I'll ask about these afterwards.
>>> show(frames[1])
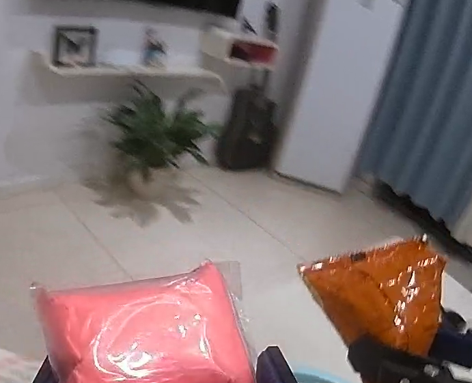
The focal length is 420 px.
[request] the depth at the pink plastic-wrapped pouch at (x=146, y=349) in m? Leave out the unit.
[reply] 0.10
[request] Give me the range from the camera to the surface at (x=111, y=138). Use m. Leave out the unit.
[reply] 1.97
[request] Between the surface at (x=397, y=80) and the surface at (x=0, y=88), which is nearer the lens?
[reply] surface at (x=0, y=88)
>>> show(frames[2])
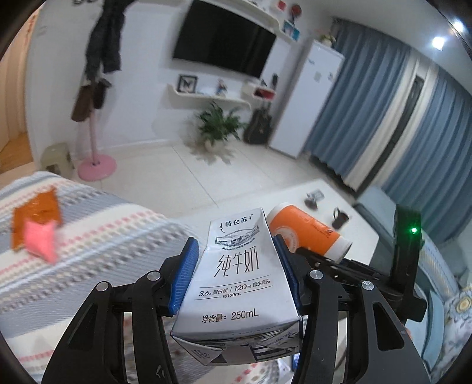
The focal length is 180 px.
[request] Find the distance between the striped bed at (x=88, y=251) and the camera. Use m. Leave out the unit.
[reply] 0.16
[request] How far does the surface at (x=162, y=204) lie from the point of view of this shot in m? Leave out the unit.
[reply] 1.20
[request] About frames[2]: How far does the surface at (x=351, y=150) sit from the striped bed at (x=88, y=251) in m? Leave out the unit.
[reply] 2.64
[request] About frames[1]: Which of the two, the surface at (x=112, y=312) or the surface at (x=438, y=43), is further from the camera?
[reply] surface at (x=438, y=43)
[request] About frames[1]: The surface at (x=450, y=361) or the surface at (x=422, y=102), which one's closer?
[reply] surface at (x=450, y=361)
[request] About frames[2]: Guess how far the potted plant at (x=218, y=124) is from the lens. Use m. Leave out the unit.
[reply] 1.62
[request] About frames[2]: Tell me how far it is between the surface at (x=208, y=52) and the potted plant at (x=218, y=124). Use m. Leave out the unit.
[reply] 0.73
